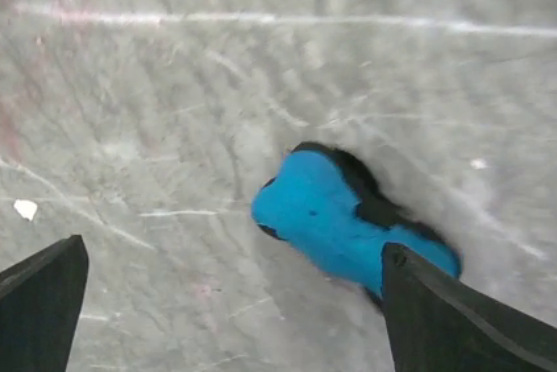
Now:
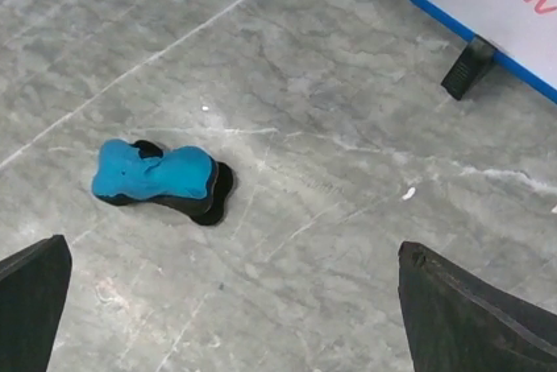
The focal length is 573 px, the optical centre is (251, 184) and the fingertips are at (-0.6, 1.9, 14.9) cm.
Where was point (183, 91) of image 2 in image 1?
[467, 119]
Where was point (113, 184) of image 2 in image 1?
[296, 217]
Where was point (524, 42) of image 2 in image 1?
out of view
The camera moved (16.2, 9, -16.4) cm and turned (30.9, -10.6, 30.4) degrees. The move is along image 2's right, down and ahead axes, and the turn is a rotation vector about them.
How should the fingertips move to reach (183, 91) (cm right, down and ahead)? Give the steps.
Same point in image 1: (467, 119)
Lens distortion: small
Without the rotation = (467, 119) rotated by (-30.9, 10.6, -30.4) degrees = (619, 286)
Disparity in x = 619 - 183 = 436 px
Pixels from centre = 619 - 251 = 368 px
Depth = (focal length * move right - pixels from centre * move ahead) / disparity = (573 * 16.2 - 368 * (-16.4)) / 436 = (9282.6 - (-6035.2)) / 436 = 15317.8 / 436 = 35.1 cm
Right of the camera = (x - centre x) * depth / focal length = (183 - 251) * 35.1 / 573 = -4.2 cm
Down from the camera = (y - centre y) * depth / focal length = (91 - 184) * 35.1 / 573 = -5.7 cm
Offset = (right, down, depth) - fingertips = (-4.2, -5.7, 35.1) - (-0.6, 1.9, 14.9) = (-3.6, -7.6, 20.2) cm
Would closing now pinch that exact spot? no
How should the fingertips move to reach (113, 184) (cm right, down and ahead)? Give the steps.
Same point in image 1: (296, 217)
Lens distortion: small
Without the rotation = (296, 217) rotated by (-30.9, 10.6, -30.4) degrees = (529, 495)
Disparity in x = 529 - 113 = 416 px
Pixels from centre = 529 - 251 = 278 px
Depth = (focal length * move right - pixels from centre * move ahead) / disparity = (573 * 16.2 - 278 * (-16.4)) / 416 = (9282.6 - (-4559.2)) / 416 = 13841.8 / 416 = 33.3 cm
Right of the camera = (x - centre x) * depth / focal length = (113 - 251) * 33.3 / 573 = -8.0 cm
Down from the camera = (y - centre y) * depth / focal length = (184 - 184) * 33.3 / 573 = 0.0 cm
Offset = (right, down, depth) - fingertips = (-8.0, 0.0, 33.3) - (-0.6, 1.9, 14.9) = (-7.4, -1.9, 18.4) cm
Would closing now pinch that exact spot? no
